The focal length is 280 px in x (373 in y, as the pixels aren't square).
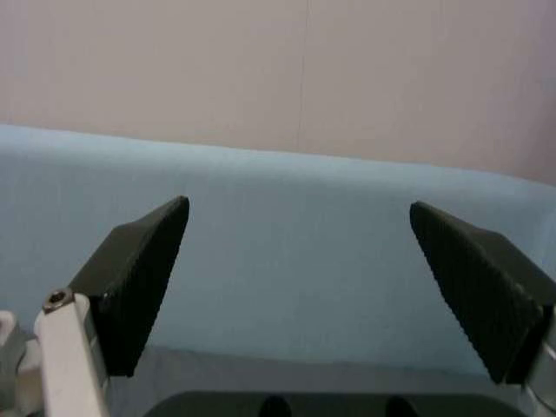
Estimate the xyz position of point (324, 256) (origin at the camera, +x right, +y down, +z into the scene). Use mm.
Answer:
(57, 40, 324)

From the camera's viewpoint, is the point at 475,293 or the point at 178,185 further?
the point at 178,185

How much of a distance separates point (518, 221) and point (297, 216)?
0.249 m

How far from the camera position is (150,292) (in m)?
0.092

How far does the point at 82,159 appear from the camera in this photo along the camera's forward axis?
0.321 meters

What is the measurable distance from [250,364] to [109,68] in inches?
16.29

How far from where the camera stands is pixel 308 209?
1.038ft

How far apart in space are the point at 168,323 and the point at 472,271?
0.345 m

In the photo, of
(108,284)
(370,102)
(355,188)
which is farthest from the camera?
(370,102)

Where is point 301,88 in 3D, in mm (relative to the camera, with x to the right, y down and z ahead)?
(43, -147, 452)

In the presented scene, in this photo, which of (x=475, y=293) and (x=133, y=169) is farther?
(x=133, y=169)

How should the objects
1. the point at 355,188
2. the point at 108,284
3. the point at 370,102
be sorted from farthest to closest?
1. the point at 370,102
2. the point at 355,188
3. the point at 108,284

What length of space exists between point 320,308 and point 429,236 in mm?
240

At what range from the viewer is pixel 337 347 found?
34.7 centimetres

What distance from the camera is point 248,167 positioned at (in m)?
0.317

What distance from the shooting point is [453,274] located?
9.7 cm

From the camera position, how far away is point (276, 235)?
0.321 meters

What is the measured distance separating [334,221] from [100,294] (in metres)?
0.270

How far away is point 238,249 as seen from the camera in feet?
1.064

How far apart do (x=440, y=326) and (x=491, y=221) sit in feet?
0.357

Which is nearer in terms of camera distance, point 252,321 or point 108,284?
point 108,284

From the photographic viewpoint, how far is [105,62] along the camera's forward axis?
18.20 inches

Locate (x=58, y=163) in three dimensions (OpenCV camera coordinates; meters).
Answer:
(-0.249, -0.040, 0.321)
